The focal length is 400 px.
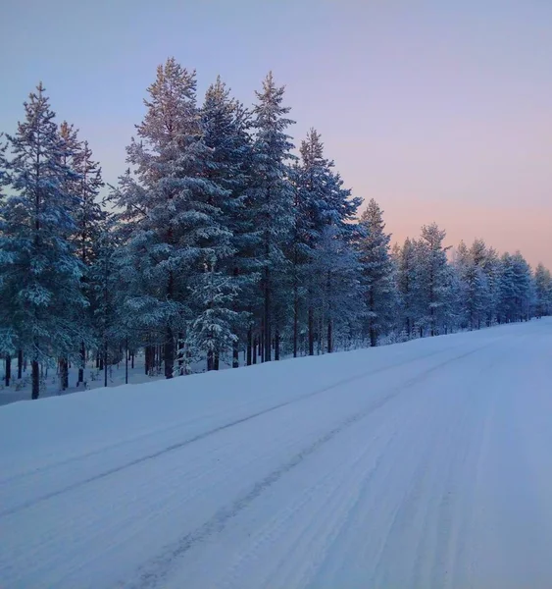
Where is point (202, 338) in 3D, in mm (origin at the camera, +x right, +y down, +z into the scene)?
(-3040, 1804, 16688)

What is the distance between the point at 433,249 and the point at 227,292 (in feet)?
106

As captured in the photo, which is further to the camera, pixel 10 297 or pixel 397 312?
pixel 397 312

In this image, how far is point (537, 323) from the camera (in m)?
62.4

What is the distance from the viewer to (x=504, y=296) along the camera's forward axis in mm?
71500

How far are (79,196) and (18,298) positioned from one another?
9747 millimetres

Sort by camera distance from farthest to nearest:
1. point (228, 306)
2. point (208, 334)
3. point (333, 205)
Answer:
point (333, 205)
point (228, 306)
point (208, 334)

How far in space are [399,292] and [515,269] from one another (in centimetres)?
4263

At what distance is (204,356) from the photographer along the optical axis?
19516 millimetres

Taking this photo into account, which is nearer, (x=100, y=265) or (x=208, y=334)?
(x=208, y=334)

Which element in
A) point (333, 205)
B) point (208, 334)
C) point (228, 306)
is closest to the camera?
point (208, 334)

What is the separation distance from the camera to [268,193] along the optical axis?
21188mm

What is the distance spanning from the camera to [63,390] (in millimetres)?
23047

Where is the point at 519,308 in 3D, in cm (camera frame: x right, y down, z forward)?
(4657, 272, 7731)

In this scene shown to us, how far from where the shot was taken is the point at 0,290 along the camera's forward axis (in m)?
17.4

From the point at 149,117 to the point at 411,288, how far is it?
36492mm

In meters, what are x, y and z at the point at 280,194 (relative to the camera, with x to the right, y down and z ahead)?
(0.26, -5.23, 21.22)

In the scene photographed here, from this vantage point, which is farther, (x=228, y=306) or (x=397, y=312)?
(x=397, y=312)

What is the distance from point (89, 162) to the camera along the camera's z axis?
2553 cm

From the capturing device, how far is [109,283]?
23.1 meters

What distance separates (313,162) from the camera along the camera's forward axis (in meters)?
27.7

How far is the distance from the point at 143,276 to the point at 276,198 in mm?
8277

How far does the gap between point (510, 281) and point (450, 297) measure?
32085 mm
